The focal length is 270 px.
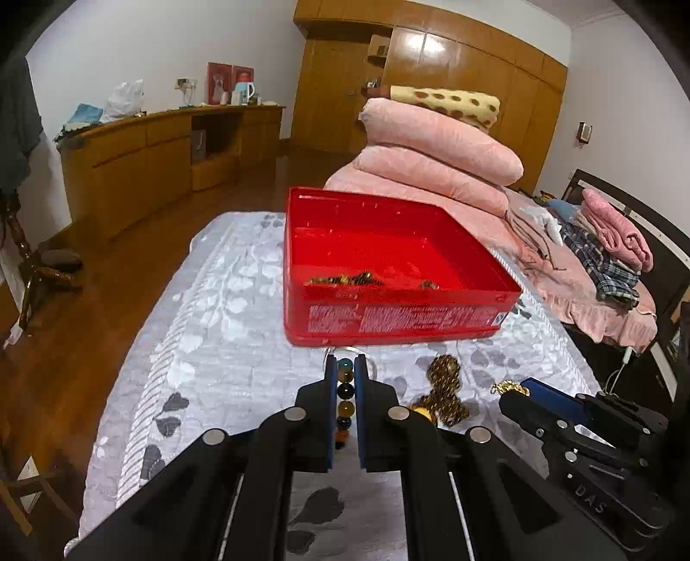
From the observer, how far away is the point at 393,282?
334 millimetres

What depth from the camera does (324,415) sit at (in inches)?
3.22

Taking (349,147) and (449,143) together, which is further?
(349,147)

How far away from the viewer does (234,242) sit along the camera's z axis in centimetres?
33.4

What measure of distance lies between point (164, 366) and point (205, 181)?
184.6 centimetres

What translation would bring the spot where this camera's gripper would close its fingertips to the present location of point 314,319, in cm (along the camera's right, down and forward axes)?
(-2.4, -1.5, 7.6)

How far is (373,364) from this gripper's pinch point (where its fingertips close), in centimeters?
10.3

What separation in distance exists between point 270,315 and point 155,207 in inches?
61.13

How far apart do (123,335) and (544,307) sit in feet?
3.90

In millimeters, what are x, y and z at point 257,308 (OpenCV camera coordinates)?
(-86, 14, 251)

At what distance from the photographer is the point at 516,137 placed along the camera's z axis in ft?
7.70

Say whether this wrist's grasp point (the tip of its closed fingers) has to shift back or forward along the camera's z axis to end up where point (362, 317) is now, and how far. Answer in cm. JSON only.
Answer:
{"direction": "forward", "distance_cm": 8.3}

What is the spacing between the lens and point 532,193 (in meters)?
2.69

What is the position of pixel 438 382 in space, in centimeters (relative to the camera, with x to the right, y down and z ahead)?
(8.1, 7.7, 21.2)

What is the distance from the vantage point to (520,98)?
2.02 metres

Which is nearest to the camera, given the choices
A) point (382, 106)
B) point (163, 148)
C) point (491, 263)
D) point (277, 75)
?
point (491, 263)

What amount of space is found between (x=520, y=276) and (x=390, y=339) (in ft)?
1.15

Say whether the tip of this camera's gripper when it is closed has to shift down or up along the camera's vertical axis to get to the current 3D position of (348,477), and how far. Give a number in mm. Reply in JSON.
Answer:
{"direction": "down", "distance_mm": 87}

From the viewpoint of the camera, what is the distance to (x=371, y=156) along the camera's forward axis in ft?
2.95

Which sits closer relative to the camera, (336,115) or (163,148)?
(163,148)

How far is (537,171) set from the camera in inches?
98.60

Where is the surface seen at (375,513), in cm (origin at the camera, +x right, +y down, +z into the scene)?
(2.0, 14.1, 12.7)

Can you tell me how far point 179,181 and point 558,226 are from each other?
225.5 cm

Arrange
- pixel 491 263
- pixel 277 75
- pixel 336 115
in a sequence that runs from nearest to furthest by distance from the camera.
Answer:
pixel 491 263
pixel 277 75
pixel 336 115

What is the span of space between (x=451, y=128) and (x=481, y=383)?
894 millimetres

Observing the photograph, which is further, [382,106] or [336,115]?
[336,115]

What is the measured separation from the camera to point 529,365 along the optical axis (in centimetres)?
25.2
